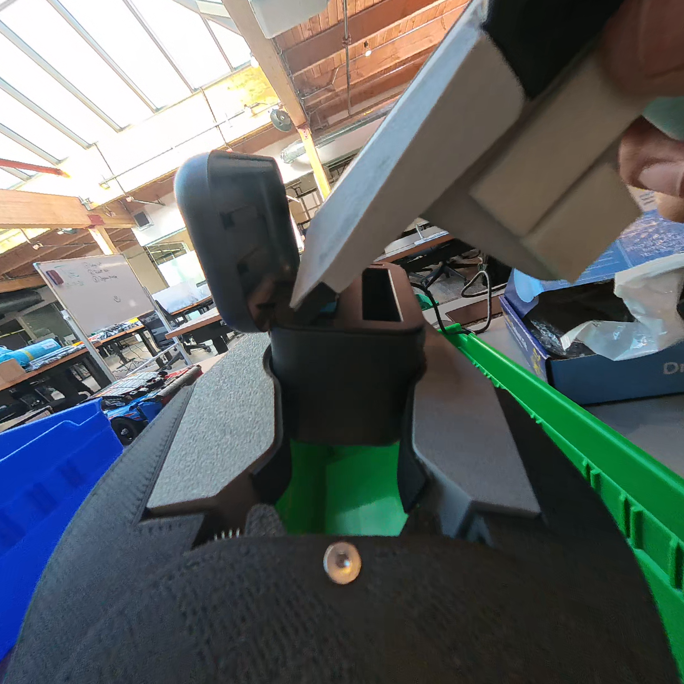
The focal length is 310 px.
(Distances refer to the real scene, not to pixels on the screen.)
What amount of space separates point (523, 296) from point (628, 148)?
8.65 inches

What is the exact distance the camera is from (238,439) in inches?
2.96

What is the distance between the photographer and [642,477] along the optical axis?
5.18 inches

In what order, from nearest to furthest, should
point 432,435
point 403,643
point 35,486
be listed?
point 403,643
point 432,435
point 35,486

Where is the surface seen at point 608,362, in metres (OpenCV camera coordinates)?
(0.238, 0.019, 0.271)

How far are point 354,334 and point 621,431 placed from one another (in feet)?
0.998

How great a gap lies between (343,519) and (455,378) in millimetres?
239

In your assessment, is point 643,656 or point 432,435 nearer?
point 643,656

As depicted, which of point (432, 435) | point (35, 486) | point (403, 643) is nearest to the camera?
point (403, 643)

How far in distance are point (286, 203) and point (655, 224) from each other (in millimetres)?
308

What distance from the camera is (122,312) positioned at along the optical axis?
2.839 m

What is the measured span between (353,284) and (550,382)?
11.19 inches

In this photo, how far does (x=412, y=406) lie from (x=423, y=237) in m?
1.940

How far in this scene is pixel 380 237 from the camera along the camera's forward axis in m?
0.068

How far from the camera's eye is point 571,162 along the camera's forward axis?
62mm

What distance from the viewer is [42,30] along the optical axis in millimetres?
4594

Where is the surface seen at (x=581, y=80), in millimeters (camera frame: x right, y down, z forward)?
(43, -47, 56)

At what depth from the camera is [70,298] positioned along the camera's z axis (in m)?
2.401

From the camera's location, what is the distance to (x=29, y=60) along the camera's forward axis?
15.944 ft

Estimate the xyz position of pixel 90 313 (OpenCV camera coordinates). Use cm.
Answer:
(-201.6, -22.5, 251.9)

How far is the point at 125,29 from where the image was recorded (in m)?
4.785

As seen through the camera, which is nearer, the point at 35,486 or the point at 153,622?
the point at 153,622

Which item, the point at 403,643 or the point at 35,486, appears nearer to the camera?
the point at 403,643
